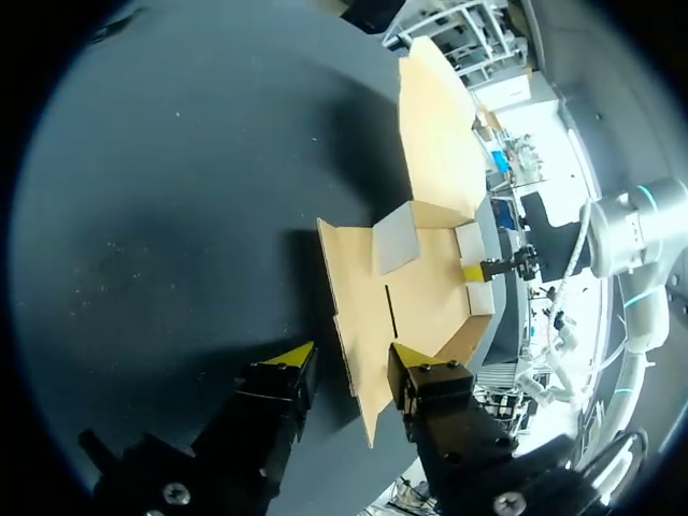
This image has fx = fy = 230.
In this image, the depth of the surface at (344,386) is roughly 5.4 in.
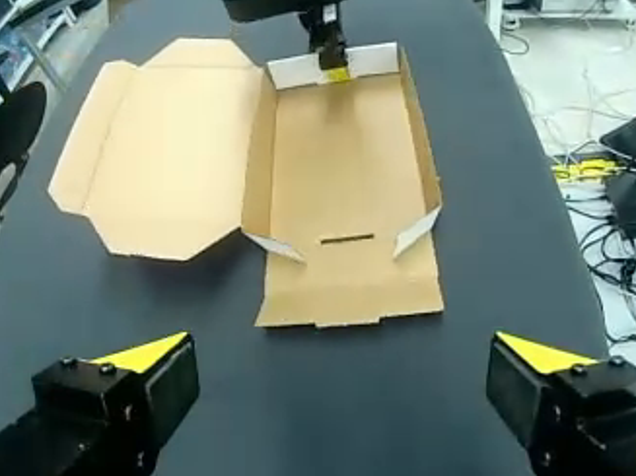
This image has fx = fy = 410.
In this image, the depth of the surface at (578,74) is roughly 51.1 in.
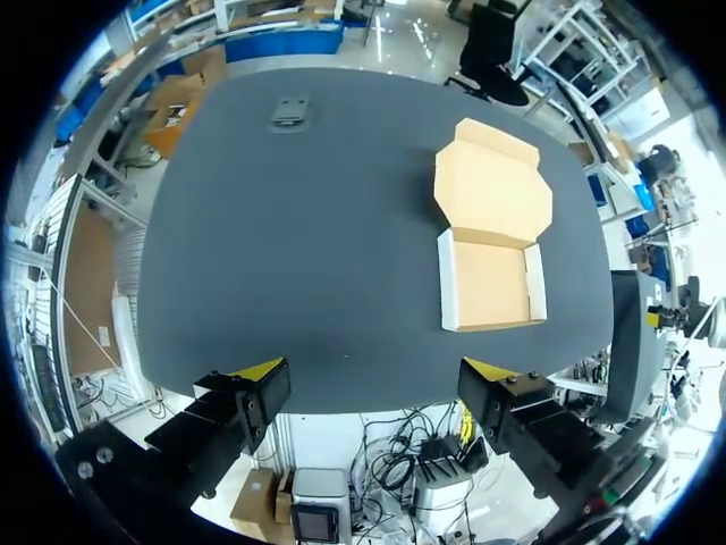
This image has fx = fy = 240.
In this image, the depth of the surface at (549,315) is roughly 15.5 in.
